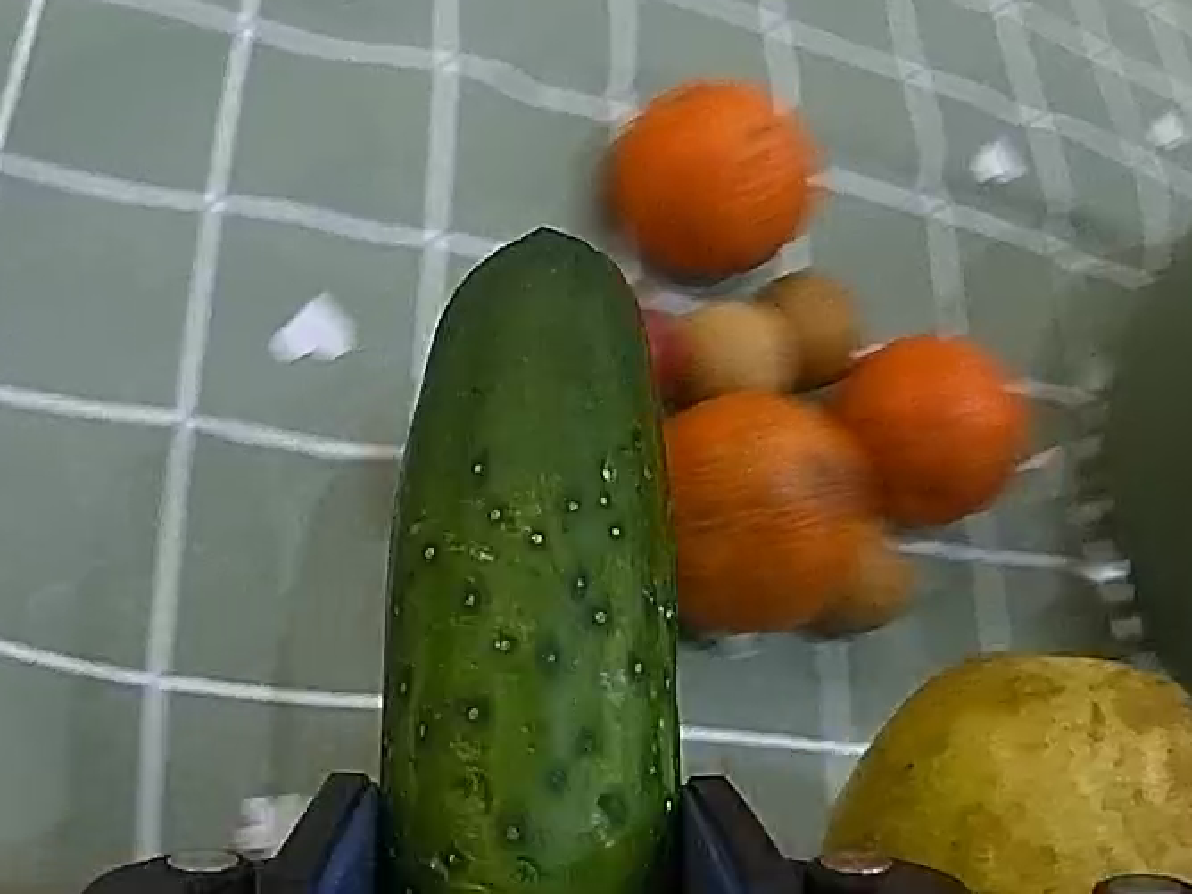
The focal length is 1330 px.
<question>Looking at the picture, what's the actual width of the orange located at (709, 172)?</question>
<answer>approx. 4.6 centimeters</answer>
<question>What's the z-distance of the orange located at (709, 172) from the camera?</question>
<answer>approx. 28.0 centimeters</answer>
<question>Please tell me the depth of the cucumber located at (530, 745) as seen from the camera.</question>
<answer>approx. 13.8 centimeters</answer>
